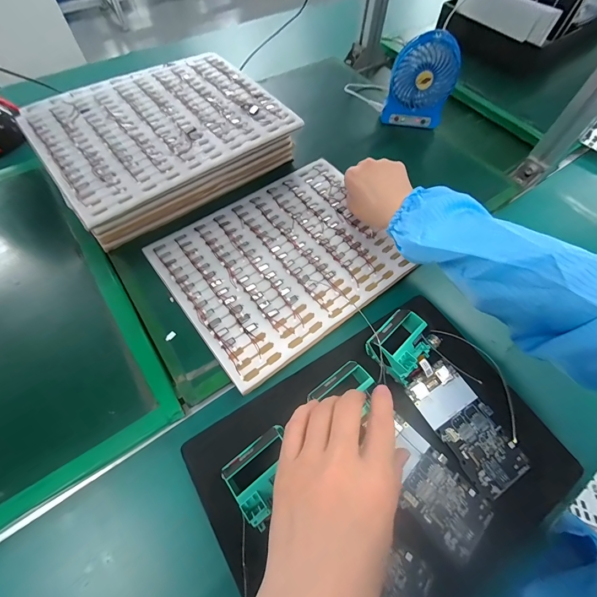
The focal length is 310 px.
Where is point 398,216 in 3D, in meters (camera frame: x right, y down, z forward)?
(0.110, -0.091, 0.342)

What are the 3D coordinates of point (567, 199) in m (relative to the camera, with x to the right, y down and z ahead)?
(0.516, -0.189, 0.597)

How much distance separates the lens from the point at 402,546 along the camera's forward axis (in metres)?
0.278

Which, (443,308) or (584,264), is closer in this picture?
(584,264)

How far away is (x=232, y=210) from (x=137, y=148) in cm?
13.7

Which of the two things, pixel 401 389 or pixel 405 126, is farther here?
pixel 405 126

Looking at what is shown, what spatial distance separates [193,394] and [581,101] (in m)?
0.650

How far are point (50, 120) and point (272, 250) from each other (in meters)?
0.336

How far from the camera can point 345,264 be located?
16.35 inches

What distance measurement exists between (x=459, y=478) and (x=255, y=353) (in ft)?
0.796

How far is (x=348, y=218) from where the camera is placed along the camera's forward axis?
17.77 inches

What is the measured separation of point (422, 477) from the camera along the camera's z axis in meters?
0.305

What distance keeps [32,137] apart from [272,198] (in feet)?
1.017

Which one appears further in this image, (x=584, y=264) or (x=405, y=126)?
(x=405, y=126)

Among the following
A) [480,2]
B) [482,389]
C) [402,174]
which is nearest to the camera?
[482,389]

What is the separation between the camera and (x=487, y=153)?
0.631 metres

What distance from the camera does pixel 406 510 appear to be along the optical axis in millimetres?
289

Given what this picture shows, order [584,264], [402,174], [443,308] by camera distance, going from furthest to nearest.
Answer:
[443,308] → [402,174] → [584,264]

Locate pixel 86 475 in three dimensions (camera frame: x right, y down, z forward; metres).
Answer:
(-0.204, 0.170, 0.292)

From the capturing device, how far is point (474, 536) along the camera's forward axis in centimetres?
28.4

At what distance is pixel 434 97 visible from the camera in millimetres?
519

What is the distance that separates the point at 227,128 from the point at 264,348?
0.302m

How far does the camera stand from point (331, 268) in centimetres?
40.8
